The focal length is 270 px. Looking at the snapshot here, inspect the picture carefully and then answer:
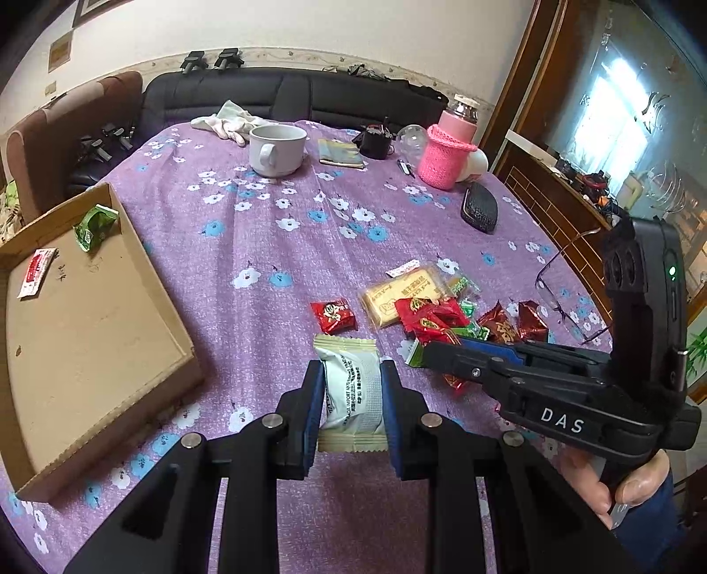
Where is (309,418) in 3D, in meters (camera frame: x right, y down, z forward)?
(-0.014, 0.040, 0.083)

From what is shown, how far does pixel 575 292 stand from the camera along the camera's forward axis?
36.5 centimetres

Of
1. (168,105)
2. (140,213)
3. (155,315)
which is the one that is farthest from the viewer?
(168,105)

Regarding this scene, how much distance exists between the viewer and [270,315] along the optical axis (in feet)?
0.703

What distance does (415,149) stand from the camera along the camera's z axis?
49.0 centimetres

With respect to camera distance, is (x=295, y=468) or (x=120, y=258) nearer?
(x=295, y=468)

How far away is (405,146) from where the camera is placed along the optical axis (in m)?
0.515

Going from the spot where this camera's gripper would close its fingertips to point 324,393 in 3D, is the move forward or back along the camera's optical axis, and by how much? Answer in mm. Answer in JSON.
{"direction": "back", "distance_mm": 23}

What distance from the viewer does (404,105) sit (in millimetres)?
1233

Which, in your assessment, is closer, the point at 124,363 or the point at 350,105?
the point at 124,363

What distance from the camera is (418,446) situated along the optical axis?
71 millimetres

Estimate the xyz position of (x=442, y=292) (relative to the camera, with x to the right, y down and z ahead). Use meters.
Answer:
(0.086, -0.005, 0.250)

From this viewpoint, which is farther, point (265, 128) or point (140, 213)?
point (265, 128)

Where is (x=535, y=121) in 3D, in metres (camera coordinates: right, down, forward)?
(0.994, -0.954, 0.988)

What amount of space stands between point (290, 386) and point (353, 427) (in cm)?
8.9

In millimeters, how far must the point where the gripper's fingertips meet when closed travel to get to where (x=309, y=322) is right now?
98

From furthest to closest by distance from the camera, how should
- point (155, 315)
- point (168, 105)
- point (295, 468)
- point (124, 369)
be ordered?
point (168, 105)
point (155, 315)
point (124, 369)
point (295, 468)

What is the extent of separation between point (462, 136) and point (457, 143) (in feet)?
0.059

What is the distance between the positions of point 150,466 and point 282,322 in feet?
0.505

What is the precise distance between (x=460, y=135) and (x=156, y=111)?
5.050 ft

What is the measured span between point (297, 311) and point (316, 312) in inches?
0.71

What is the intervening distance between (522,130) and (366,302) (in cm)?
151.7

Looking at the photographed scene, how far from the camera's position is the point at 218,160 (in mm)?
373

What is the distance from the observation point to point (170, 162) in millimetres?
335

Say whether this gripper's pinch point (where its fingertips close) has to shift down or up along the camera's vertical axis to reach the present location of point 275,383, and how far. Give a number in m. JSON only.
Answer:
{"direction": "down", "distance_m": 0.026}

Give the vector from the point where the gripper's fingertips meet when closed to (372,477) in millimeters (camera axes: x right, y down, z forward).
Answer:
(14, 84, 20)

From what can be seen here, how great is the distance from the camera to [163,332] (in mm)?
175
